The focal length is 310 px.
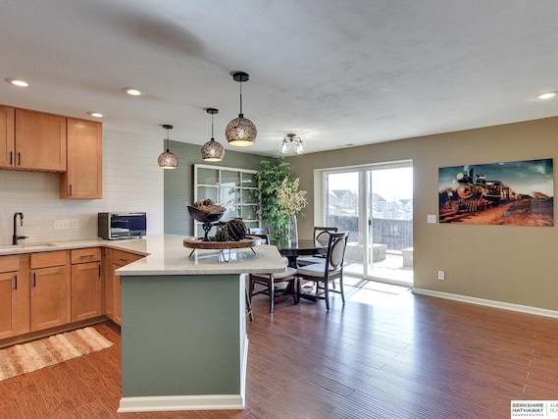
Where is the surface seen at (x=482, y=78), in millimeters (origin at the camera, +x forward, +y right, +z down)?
(2604, 1646, -1064)

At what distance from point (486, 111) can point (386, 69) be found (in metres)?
1.83

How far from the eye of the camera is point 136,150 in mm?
4369

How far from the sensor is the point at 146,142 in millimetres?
4470

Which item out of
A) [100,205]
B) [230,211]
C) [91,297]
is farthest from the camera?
[230,211]

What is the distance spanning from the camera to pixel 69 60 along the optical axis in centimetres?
217

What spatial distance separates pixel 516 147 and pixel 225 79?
368 centimetres

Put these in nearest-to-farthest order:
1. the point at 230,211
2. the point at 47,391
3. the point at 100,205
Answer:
the point at 47,391
the point at 100,205
the point at 230,211

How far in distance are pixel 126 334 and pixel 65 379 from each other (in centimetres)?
88

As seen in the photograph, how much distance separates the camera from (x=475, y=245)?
14.2 ft

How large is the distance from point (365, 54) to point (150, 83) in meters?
1.74

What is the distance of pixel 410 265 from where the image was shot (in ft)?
16.8

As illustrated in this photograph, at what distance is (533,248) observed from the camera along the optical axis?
12.8 ft

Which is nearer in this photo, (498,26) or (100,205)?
(498,26)

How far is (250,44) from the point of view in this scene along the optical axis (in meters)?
2.01

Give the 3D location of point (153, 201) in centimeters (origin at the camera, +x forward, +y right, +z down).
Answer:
(454, -185, -12)

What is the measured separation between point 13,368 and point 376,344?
313cm

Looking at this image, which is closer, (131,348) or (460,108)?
(131,348)

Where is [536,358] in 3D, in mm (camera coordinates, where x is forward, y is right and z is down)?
(2760, 2193, 1270)

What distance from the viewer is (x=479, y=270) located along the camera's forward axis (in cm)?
429

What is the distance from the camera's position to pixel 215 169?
531cm

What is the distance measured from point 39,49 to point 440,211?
4.81 meters
